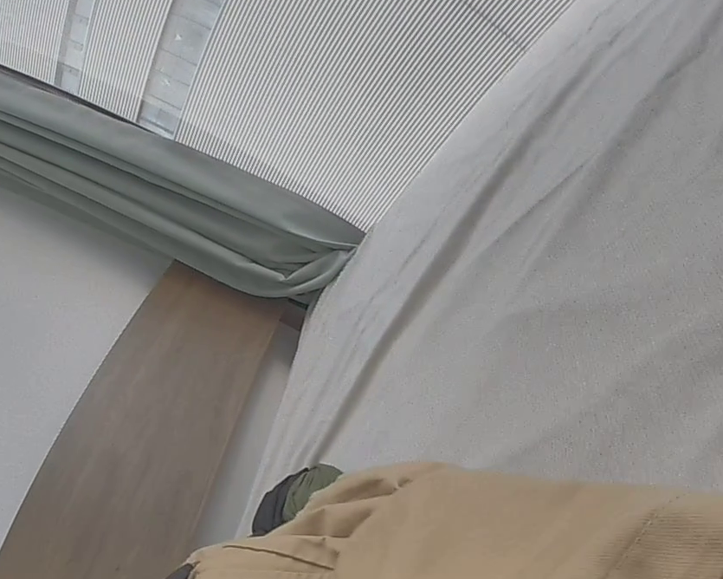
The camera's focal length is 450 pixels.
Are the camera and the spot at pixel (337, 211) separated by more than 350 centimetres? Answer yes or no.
no
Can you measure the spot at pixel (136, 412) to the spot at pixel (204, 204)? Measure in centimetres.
roughly 61.8 centimetres
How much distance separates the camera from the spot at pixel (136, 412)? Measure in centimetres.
roughly 104.2 centimetres
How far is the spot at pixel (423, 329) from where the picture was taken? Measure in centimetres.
roughly 56.3 centimetres
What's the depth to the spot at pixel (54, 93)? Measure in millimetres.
roughly 1305 millimetres
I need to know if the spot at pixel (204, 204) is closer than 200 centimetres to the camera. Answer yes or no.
yes
